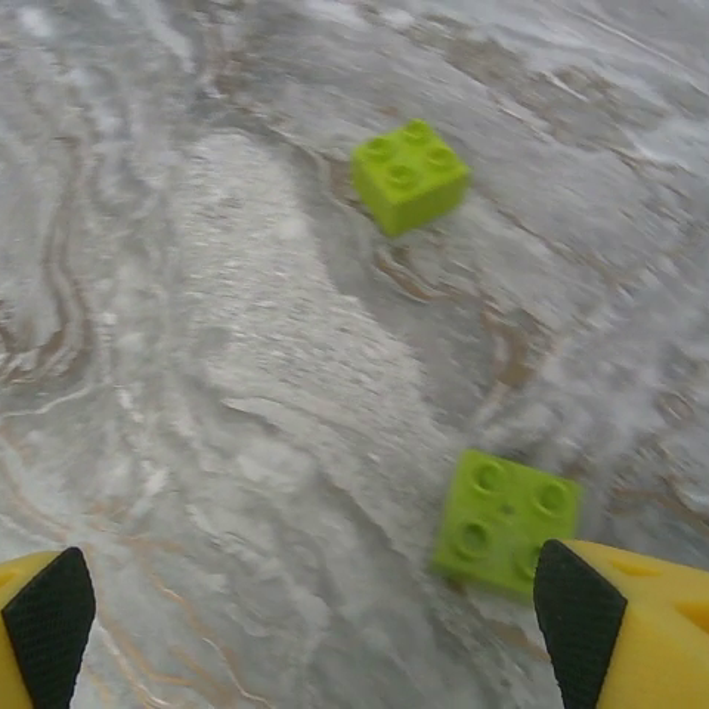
Q: If the image centre were the origin and the x-axis pointed left, would the smaller lime-green brick near (504, 508)'s x value be positive or negative?
a. negative
b. positive
A: a
Q: With y measured upward from the image's bottom edge, is the y of the smaller lime-green brick near (504, 508) less than the y of the lime-green lego brick near (409, 177)?
a. yes
b. no
A: a
